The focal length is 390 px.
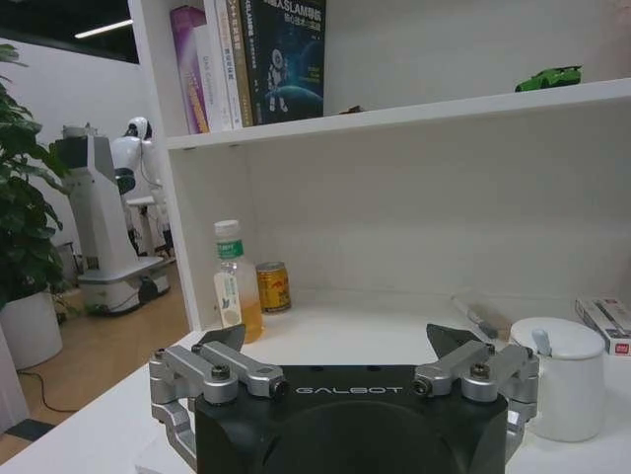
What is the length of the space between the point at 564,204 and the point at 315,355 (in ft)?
1.578

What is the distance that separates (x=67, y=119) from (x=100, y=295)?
2314 mm

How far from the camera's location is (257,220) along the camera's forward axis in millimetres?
877

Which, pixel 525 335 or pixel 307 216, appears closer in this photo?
pixel 525 335

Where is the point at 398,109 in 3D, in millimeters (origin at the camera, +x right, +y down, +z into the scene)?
(102, -165, 480)

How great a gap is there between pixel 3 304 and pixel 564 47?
2.603m

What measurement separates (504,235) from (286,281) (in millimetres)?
409

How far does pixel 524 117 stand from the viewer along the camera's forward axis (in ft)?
2.071

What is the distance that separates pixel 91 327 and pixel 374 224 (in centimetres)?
259.0

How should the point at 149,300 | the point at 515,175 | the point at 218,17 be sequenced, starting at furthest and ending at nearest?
the point at 149,300 → the point at 515,175 → the point at 218,17

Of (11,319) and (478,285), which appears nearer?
(478,285)

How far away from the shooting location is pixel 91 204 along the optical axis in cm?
264.3

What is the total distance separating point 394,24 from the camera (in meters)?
0.671

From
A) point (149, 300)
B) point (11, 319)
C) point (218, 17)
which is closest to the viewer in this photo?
point (218, 17)

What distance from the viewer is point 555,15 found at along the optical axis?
0.585 metres

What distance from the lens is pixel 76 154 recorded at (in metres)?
2.570

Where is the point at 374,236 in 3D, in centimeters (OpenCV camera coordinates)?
(11.7, -1.0, 78.3)

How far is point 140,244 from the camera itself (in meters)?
3.819

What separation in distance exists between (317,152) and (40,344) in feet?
7.455

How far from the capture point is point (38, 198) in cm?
213.8

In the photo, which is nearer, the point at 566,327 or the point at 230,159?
the point at 566,327

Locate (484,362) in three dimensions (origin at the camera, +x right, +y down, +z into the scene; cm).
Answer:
(6.2, 4.5, 14.2)

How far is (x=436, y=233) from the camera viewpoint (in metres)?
0.734
